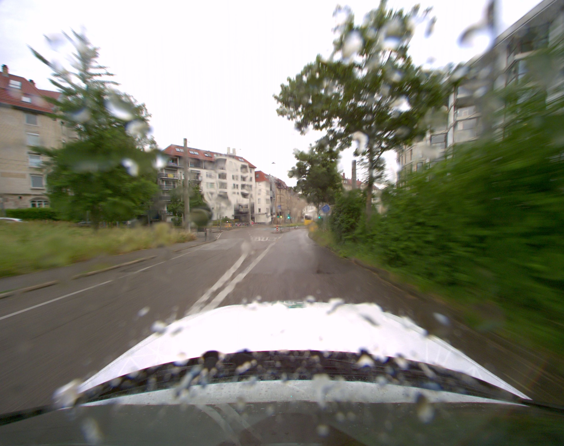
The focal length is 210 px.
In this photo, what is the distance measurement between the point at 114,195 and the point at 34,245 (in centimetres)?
610

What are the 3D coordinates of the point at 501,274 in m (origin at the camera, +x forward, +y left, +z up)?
(2.88, -2.94, -0.72)

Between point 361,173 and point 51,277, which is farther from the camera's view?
point 361,173

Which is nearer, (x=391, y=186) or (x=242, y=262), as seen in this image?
(x=391, y=186)

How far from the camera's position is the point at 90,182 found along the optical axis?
45.1 feet

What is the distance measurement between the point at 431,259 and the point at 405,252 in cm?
115

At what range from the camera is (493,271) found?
2.89 meters

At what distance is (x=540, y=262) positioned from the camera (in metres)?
2.49

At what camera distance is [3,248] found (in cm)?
748

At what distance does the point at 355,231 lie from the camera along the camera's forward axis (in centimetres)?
936

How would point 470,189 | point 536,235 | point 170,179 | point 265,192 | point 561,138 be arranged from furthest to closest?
point 265,192, point 170,179, point 470,189, point 536,235, point 561,138

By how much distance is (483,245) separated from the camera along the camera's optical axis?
3329 mm

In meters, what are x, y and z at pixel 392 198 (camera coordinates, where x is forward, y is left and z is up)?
(6.28, -3.18, 0.70)

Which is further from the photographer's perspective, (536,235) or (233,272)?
(233,272)

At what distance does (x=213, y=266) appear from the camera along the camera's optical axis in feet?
25.8

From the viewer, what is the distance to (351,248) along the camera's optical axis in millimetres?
9207

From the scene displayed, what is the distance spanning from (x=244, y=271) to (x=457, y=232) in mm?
5444

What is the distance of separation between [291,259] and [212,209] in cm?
5609

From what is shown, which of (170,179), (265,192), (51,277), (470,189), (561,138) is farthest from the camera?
(265,192)

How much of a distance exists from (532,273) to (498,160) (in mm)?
1440

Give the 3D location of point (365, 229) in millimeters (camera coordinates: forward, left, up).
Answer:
(9355, -3526, -324)

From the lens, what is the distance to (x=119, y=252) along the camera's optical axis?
10.6m

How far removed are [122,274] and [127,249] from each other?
496cm
